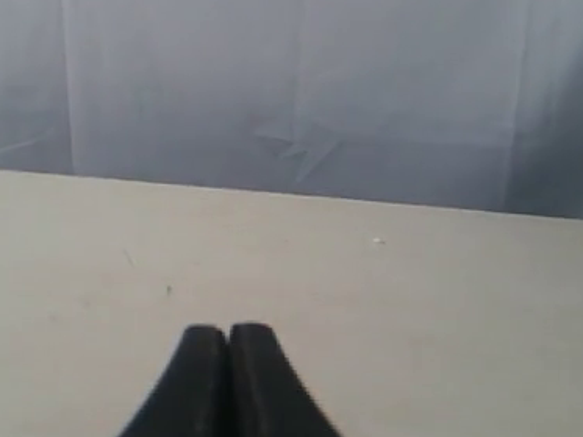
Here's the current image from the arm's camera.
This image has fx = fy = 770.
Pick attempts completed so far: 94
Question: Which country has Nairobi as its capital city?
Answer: Kenya

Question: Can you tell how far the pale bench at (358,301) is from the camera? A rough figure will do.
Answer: around 22 inches

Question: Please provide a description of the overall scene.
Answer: The photo shows a pale, mostly empty flat surface with a few small marks or specks on it. A grey sheet-like backdrop stands behind the surface. Two dark gripper fingers extend into view from the bottom edge.

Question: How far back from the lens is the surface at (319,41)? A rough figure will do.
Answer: around 32 inches

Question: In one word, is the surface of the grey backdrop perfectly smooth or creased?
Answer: Creased

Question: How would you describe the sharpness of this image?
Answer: The image is somewhat soft and blurry, with little fine detail visible.

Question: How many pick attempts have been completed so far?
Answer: A total of 94 pick attempts have been completed so far.

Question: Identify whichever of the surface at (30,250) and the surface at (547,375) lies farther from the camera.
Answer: the surface at (30,250)

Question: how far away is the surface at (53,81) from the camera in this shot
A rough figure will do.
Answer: around 34 inches

